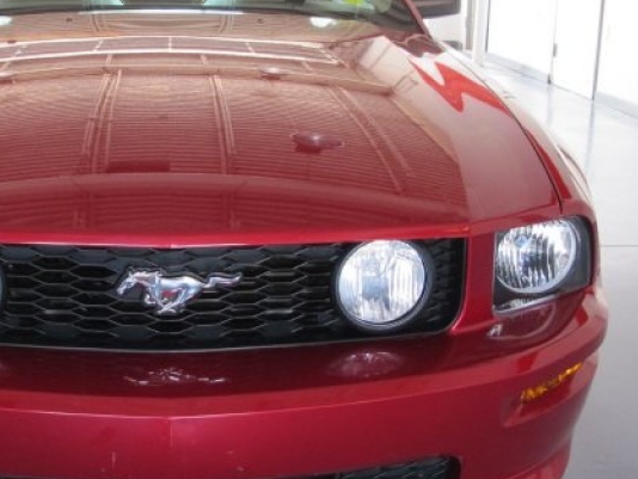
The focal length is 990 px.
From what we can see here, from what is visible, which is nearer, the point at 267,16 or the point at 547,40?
the point at 267,16

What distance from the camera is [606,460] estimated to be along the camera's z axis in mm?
2242

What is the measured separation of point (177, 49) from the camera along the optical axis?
1.95m

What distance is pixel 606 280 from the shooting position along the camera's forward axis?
3.52 m

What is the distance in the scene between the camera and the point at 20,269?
53.9 inches

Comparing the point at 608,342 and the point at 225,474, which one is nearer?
the point at 225,474

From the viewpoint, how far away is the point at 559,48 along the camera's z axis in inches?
334

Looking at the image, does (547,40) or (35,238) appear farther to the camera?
(547,40)

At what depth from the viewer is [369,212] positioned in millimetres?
1396

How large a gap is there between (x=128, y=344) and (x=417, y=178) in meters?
0.49

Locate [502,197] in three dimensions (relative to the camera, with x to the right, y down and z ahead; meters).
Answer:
(0.27, -0.06, 1.51)

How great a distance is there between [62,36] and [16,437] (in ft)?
3.47

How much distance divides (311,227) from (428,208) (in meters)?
0.18

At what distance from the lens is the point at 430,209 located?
143cm

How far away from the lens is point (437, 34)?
1138cm

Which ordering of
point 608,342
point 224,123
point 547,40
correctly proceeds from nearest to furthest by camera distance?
1. point 224,123
2. point 608,342
3. point 547,40

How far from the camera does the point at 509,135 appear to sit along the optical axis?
170 cm

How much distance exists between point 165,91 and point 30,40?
0.52 m

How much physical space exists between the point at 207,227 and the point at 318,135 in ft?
1.06

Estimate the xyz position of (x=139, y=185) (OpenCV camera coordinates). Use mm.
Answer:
(-250, -75, 1360)

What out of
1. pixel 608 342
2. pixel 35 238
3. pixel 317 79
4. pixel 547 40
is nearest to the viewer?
pixel 35 238

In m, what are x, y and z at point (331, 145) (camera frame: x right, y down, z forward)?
(0.02, -0.15, 1.53)

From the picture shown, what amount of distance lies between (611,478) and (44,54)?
1.46 metres
